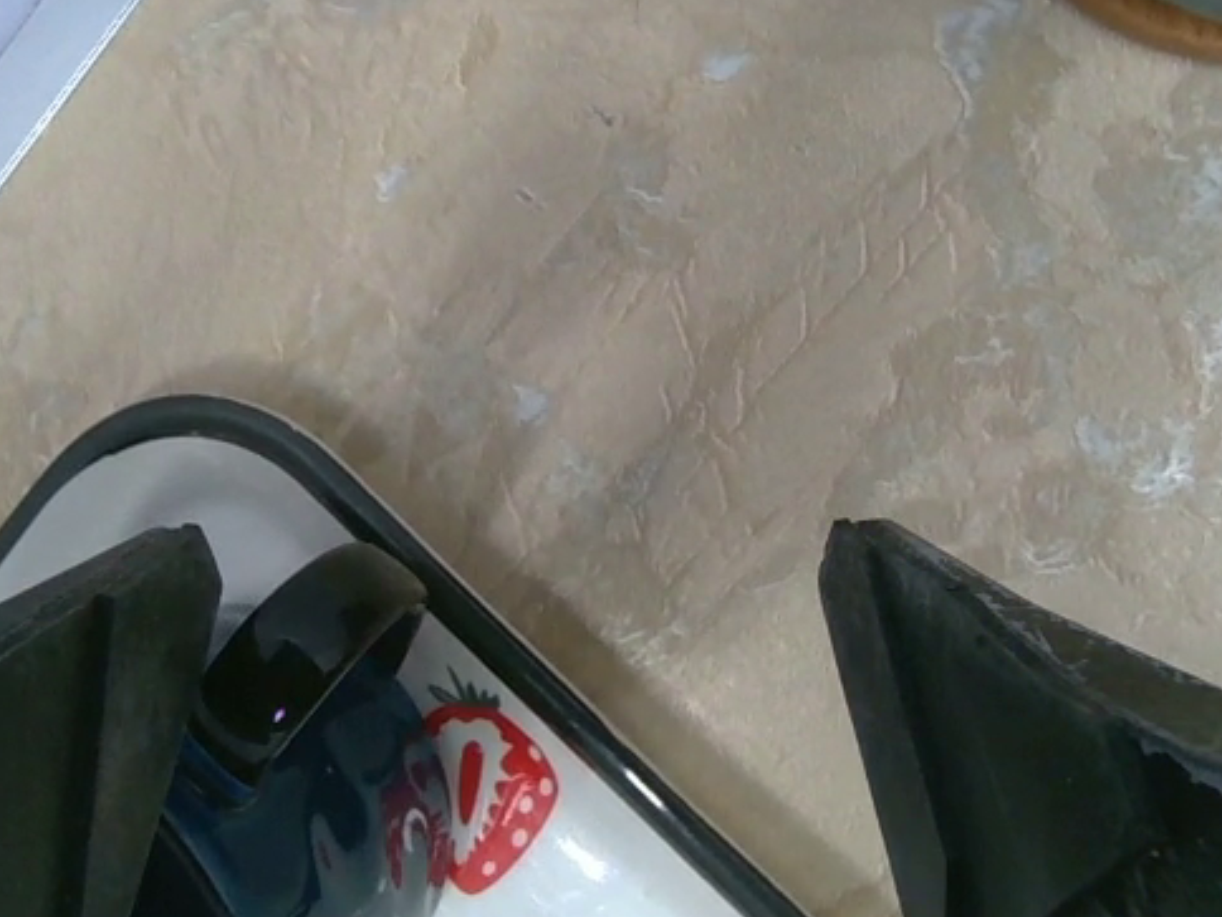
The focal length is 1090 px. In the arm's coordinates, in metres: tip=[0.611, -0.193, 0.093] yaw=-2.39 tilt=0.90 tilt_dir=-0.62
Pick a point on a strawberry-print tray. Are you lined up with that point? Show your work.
Strawberry-print tray: pixel (597, 872)
Spot straight below the gripper: (619, 508)
Offset right in the picture ≈ -0.005 m
Offset up in the picture ≈ -0.071 m
Picture right, in the arm's axes = (cos(yaw), sin(yaw)) = (cos(-2.39), sin(-2.39)) = (-0.731, -0.683)
Picture up, in the arm's axes = (-sin(yaw), cos(yaw)) = (0.683, -0.731)
Move = offset right · picture right + offset up · picture up = -0.005 · (-0.731, -0.683) + (-0.071) · (0.683, -0.731) = (-0.045, 0.055) m
Goal = tip + move = (0.611, -0.193) + (-0.045, 0.055) = (0.566, -0.138) m
Length of the move = √((-0.045)² + 0.055²) = 0.071 m
Lined up (within 0.02 m)? 0.071 ≥ 0.02, so no
